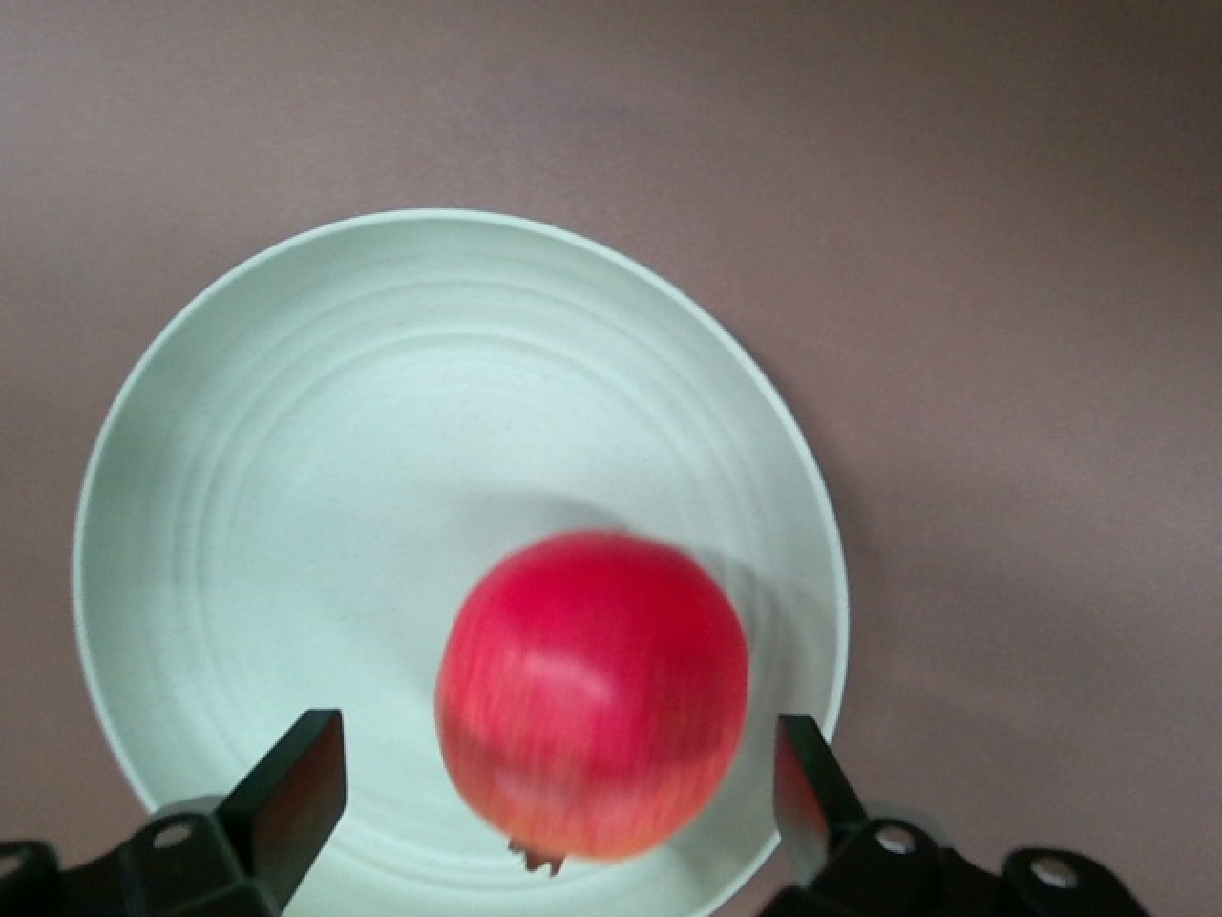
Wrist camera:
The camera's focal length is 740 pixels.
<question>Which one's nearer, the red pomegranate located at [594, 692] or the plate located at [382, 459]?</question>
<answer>The nearer one is the red pomegranate.</answer>
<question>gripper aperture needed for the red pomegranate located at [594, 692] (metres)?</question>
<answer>0.075 m</answer>
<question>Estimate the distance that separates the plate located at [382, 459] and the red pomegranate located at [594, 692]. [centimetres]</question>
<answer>About 11.2 cm.</answer>
